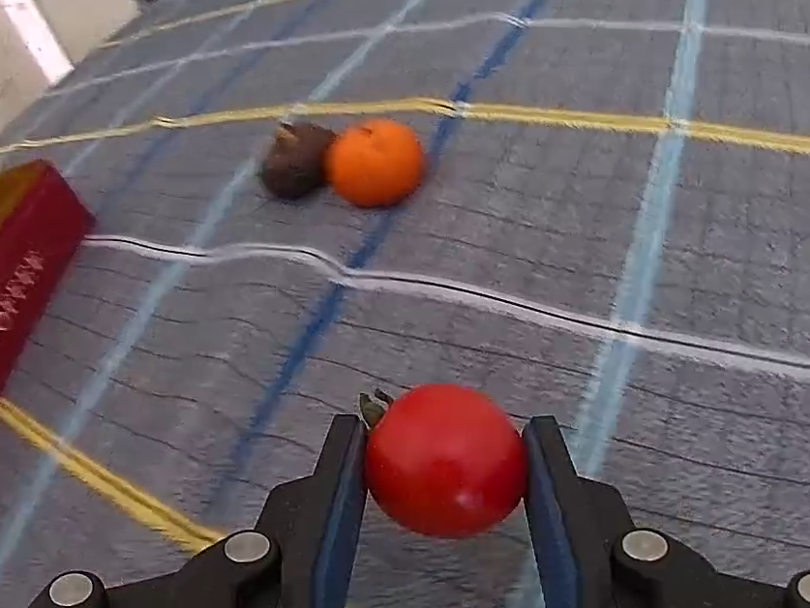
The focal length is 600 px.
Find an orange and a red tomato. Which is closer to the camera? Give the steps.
Orange: pixel (374, 163), depth ≈ 23.1 cm
Red tomato: pixel (443, 455), depth ≈ 10.5 cm
Depths: 10.5 < 23.1
Closer: red tomato
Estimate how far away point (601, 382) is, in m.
0.166
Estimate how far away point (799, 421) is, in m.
0.139
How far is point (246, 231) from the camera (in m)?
0.261
